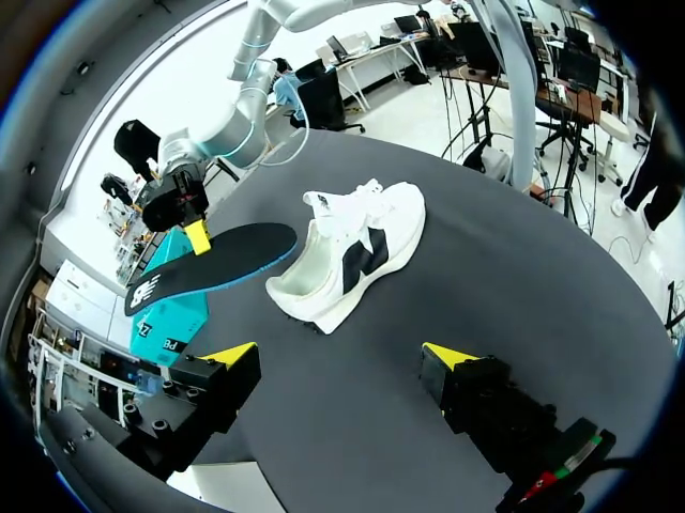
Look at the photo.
What distance separates the spot at pixel [152, 220] from the shoe near [349, 247] (centimeters)? ~30.5 centimetres
What distance separates the spot at pixel [411, 155] from the spot at pixel [257, 170] (centimeters)? ~72.4 centimetres
What distance separates the spot at pixel [446, 278] from the spot at pixel [380, 335] (centimeters)? ~12.5 centimetres
